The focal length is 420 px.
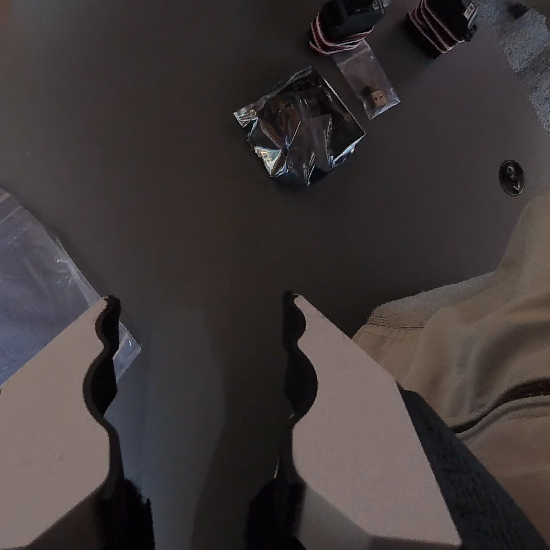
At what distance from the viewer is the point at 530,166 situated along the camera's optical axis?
1.589 feet

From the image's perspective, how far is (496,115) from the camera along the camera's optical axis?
0.47 metres

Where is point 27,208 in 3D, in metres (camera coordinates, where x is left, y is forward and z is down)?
(0.154, 0.245, -0.039)

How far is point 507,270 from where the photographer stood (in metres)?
0.26

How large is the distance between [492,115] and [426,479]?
1.534ft

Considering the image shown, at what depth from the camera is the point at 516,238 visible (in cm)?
26.8

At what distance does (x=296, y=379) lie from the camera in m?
0.11

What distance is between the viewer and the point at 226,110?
12.87 inches

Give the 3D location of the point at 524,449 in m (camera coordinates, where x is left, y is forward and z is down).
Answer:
(-0.096, 0.175, 0.072)

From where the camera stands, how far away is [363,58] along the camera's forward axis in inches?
15.71

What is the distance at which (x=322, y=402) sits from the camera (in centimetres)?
8.8

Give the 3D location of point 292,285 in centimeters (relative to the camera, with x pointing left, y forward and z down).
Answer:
(-1.0, 32.7, 1.2)

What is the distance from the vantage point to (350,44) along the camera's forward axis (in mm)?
382
